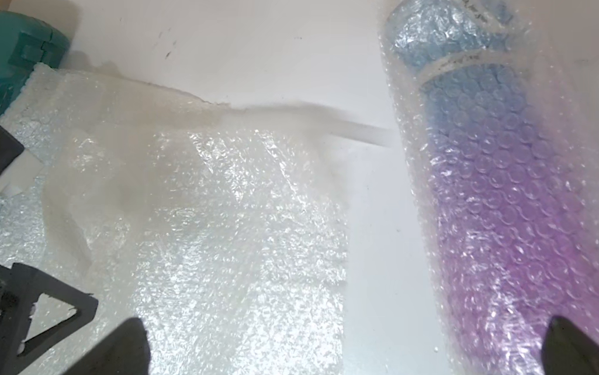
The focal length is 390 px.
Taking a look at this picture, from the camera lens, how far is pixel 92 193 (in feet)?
1.488

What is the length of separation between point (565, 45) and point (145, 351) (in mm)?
335

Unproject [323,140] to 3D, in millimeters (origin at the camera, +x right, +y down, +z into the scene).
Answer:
(23, -41, 355)

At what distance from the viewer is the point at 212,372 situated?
1.236 feet

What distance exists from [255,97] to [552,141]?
0.866 ft

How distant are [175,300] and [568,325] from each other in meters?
0.358

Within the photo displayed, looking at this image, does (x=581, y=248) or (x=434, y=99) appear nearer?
(x=581, y=248)

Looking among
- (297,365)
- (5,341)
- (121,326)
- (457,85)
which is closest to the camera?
(121,326)

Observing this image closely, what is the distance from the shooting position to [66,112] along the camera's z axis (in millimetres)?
475

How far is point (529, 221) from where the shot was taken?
209 mm

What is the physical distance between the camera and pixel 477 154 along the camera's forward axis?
22.6cm

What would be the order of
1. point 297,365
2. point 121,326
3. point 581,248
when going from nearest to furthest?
point 121,326
point 581,248
point 297,365

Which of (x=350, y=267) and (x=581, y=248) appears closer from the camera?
(x=581, y=248)

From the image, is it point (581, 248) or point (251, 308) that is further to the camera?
point (251, 308)

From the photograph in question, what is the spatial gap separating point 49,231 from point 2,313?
196 millimetres

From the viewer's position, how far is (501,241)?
0.702 ft

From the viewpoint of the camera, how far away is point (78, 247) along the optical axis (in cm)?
45.2

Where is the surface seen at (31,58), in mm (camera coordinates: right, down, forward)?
(-326, -150, 491)

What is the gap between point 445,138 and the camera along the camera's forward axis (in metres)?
0.238

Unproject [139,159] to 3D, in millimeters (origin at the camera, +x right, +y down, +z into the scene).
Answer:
(-167, -31, 432)

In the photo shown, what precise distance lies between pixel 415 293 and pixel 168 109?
0.971ft

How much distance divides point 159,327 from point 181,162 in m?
0.144

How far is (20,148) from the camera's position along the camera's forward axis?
1.052 ft
